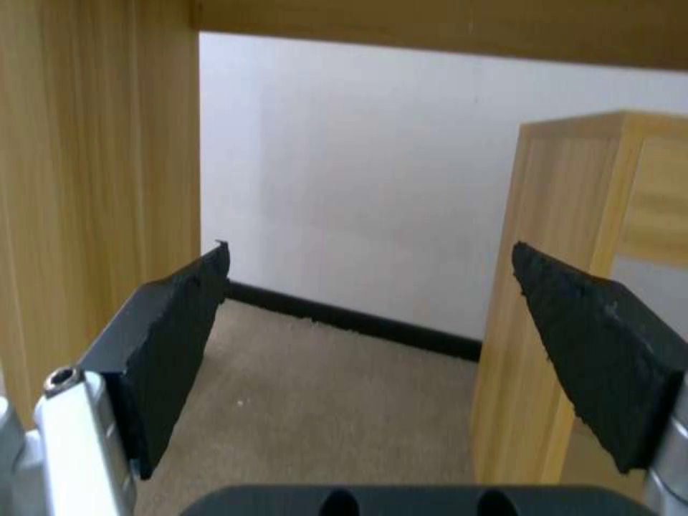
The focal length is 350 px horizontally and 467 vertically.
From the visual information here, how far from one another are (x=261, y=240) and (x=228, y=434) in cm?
46.2

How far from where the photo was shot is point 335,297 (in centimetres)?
96.9

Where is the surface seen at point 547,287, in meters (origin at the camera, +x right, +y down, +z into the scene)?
(0.062, 0.006, 0.106)

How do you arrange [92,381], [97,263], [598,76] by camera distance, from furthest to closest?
[598,76], [97,263], [92,381]

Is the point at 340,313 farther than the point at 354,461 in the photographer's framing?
Yes

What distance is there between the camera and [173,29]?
598mm

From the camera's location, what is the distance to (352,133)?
0.882 m

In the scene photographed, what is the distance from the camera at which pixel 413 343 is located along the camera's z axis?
92.7 cm

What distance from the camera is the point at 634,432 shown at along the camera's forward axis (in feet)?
0.247

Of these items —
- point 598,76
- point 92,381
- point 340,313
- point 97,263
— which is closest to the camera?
point 92,381

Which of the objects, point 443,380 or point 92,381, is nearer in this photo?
point 92,381

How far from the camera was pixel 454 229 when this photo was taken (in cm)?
86.2

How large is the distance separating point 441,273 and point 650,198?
621 millimetres

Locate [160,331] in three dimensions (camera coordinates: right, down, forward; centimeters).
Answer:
(-4.3, 1.3, 8.2)

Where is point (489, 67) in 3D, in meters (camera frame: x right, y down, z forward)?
(0.325, -0.327, 0.779)

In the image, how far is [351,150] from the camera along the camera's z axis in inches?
35.07

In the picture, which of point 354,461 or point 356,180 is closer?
point 354,461

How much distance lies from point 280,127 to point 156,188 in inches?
15.37

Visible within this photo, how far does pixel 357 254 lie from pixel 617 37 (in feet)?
2.000

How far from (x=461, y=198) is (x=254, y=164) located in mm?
553

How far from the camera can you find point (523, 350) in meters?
0.431

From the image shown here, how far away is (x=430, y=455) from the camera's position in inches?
24.95

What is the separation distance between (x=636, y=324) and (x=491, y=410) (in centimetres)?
51.1
